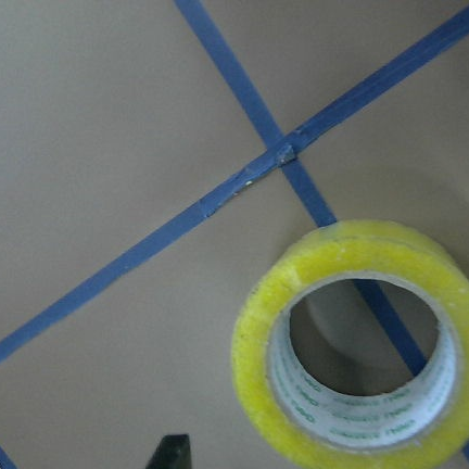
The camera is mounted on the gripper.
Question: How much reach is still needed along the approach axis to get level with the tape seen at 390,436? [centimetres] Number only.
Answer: 6.6

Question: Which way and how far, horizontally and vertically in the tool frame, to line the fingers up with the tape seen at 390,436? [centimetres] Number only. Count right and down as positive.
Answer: +2.7, +3.0

